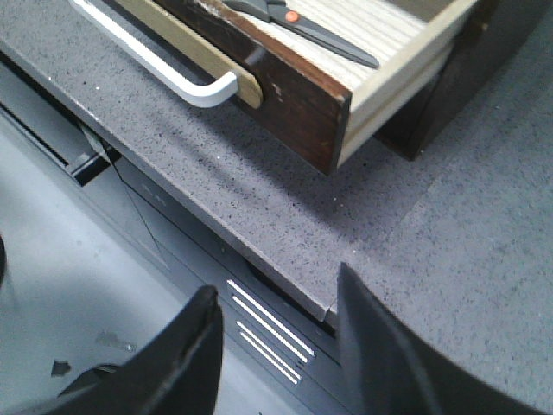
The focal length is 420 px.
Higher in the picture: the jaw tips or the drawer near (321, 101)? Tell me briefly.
The drawer near (321, 101) is higher in the picture.

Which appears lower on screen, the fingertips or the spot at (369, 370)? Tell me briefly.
In the camera image, the spot at (369, 370) appears lower than the fingertips.

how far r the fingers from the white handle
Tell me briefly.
Estimated at 0.180 metres.

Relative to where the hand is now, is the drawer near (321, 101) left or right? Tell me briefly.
It's right for the drawer.

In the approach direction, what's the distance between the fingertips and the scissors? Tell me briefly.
0.248 metres along the approach axis.

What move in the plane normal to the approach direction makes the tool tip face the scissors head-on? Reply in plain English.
0.039 metres to the right and 0.066 metres up, then it's aligned.

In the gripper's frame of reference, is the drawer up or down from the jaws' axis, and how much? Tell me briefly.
Moving 0.039 metres up aligns it.

